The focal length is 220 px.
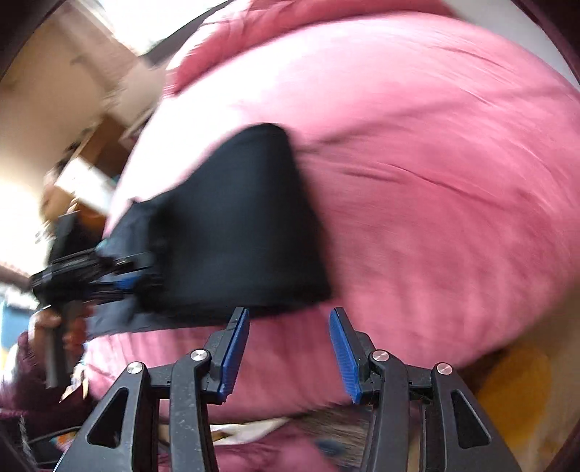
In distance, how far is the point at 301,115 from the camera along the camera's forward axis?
25.3cm

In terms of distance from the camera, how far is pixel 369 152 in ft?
0.625

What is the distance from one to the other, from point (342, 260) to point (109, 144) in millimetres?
2571

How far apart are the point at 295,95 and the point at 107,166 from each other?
2530 millimetres

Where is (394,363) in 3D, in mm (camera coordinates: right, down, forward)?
(39, 40, 68)

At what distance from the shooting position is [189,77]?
0.824 m

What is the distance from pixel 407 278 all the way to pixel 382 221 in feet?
0.163

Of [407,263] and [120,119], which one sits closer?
[407,263]

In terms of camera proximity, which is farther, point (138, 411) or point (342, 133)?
point (342, 133)

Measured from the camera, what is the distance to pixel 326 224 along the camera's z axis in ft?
0.606

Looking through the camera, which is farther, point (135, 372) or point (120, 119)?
point (120, 119)

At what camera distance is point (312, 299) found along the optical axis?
0.161 meters

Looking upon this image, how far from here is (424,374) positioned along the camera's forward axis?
64 mm

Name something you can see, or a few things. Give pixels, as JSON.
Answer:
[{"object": "pants", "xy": [247, 225]}, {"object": "bedspread", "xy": [435, 182]}]

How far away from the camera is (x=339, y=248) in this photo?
0.173 metres

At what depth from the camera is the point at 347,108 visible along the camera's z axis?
8.78 inches

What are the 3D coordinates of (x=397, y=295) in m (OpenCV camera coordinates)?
(0.077, 0.030, 0.143)

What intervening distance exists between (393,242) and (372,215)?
1.13 inches
